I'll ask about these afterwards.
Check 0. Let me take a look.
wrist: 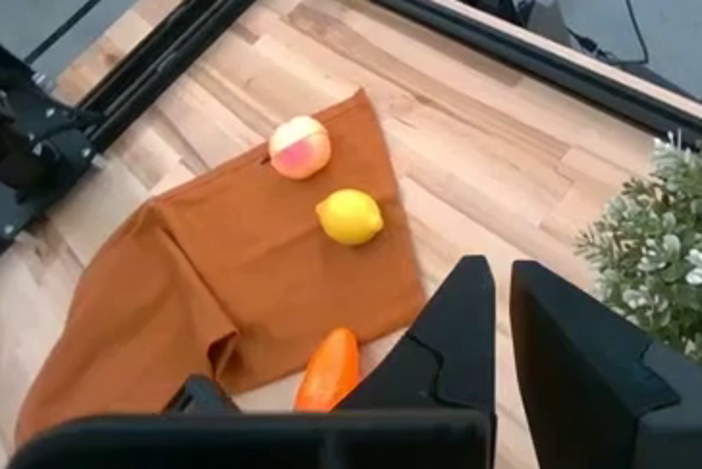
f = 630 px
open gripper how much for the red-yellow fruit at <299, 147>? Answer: approx. 2.1 in
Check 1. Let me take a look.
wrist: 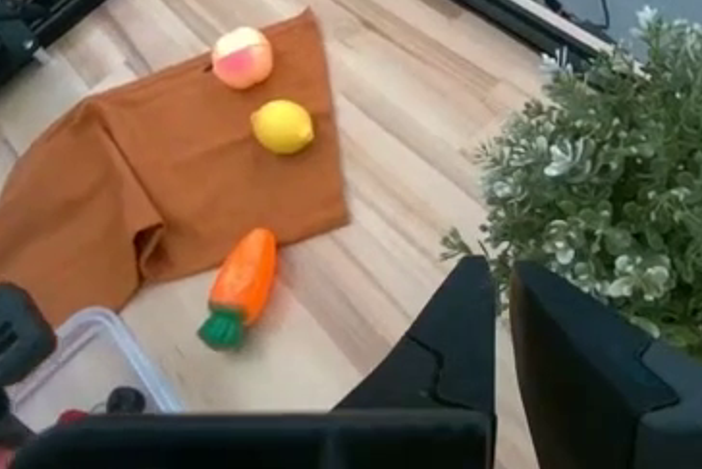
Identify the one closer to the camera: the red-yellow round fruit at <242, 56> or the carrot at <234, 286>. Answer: the carrot
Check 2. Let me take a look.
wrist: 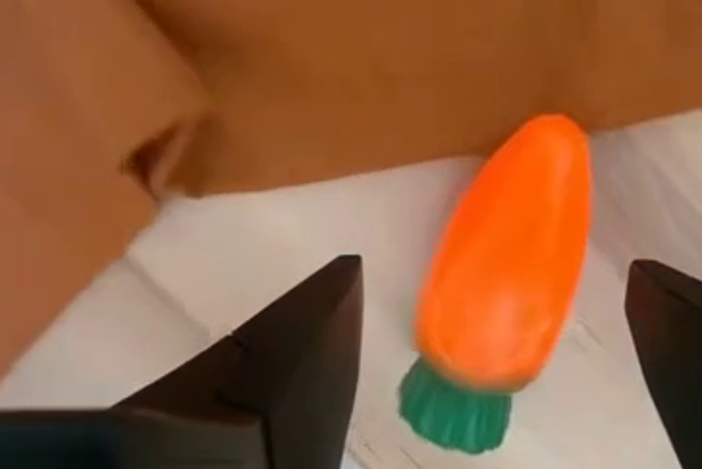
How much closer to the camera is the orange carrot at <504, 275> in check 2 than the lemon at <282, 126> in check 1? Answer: 13.9 in
